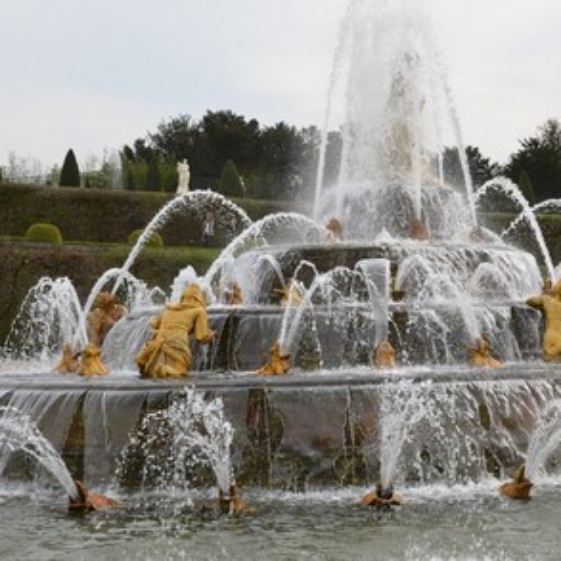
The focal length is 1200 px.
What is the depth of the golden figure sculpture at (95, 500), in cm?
875.8
